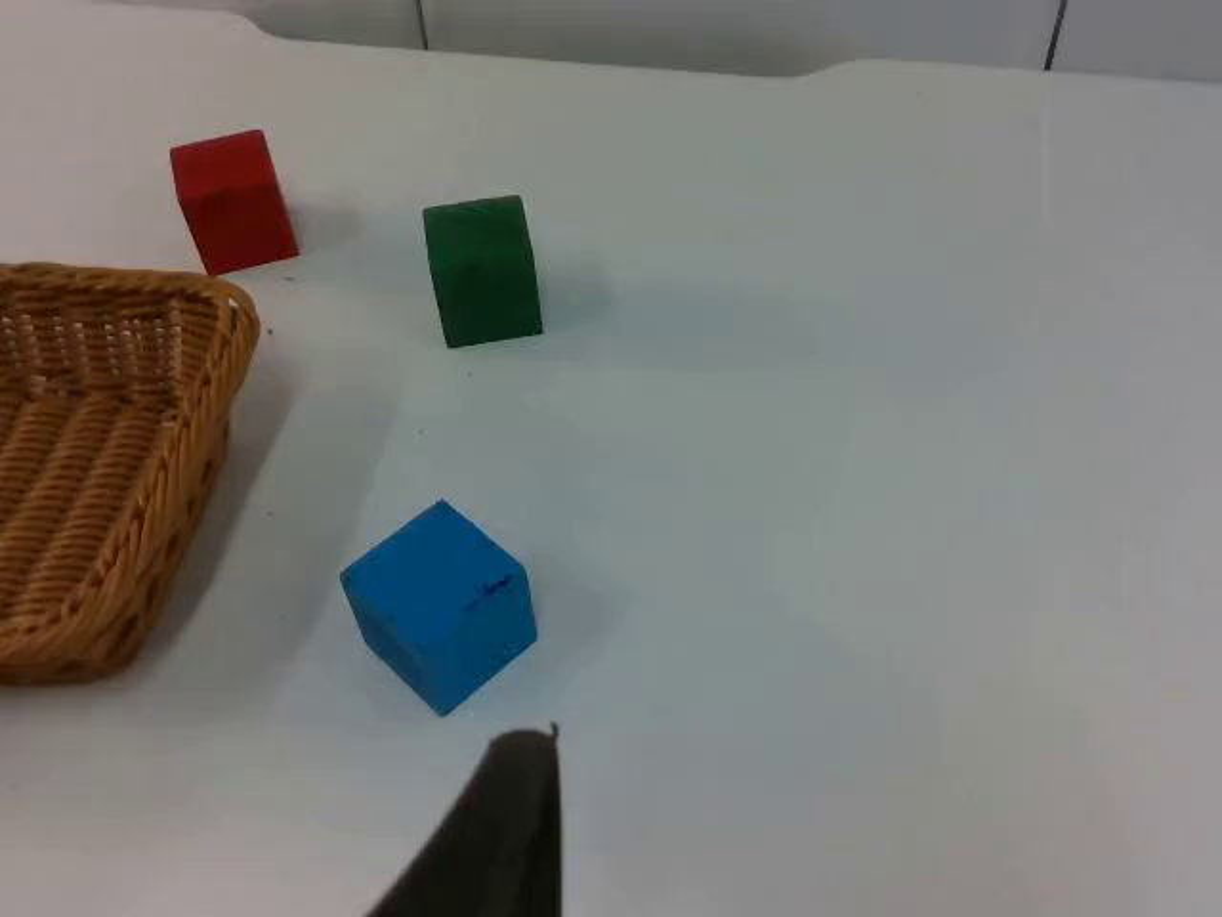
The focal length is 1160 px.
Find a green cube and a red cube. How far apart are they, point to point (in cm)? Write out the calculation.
Green cube: at (484, 272), depth ≈ 53.9 cm
Red cube: at (235, 199), depth ≈ 58.5 cm
Gap across the image ≈ 13.6 cm
Depth gap = 58.5 − 53.9 = 4.6 cm
Total distance = √(gap across the image² + depth gap²) = √(13.6² + 4.6²) = 14.4 cm
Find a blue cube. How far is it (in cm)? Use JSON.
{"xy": [442, 602], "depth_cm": 41.4}
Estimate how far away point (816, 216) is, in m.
0.627
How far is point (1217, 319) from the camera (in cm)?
56.1
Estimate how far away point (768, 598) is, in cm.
46.8
